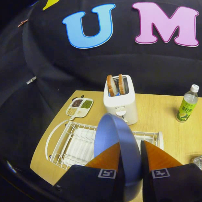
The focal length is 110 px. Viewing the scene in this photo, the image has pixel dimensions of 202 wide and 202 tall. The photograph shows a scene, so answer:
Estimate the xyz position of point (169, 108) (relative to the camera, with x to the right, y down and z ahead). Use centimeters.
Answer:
(34.3, 4.6, 45.5)

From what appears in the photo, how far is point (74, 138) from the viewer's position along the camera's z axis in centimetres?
46.4

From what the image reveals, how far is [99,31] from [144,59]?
0.31 meters

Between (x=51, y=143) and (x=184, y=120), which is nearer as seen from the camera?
(x=184, y=120)

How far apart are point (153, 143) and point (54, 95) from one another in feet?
2.92

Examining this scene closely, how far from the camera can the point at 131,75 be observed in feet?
1.91

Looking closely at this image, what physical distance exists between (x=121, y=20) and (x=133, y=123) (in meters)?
0.58

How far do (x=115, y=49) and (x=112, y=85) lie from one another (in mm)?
257

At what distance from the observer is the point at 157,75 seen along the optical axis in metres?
0.53

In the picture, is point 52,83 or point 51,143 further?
point 52,83

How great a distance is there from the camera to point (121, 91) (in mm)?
399

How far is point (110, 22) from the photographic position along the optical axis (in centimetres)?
38.9

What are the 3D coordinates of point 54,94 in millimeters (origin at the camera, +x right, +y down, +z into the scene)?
(-441, -67, 918)

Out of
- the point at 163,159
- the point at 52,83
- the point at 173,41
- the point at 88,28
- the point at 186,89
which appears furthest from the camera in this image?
the point at 52,83

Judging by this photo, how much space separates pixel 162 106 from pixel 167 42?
387 millimetres

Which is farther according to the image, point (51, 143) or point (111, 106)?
point (51, 143)

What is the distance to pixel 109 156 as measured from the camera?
3.93 inches

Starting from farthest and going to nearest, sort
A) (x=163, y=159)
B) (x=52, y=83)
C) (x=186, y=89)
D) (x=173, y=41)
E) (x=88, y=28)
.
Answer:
(x=52, y=83)
(x=186, y=89)
(x=88, y=28)
(x=173, y=41)
(x=163, y=159)

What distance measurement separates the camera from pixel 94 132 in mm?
464

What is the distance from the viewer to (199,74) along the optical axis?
406 mm

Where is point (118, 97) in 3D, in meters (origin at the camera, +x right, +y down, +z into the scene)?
(0.063, -0.012, 0.373)

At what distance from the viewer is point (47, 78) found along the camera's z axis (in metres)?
0.80

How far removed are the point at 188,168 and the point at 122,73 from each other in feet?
1.99
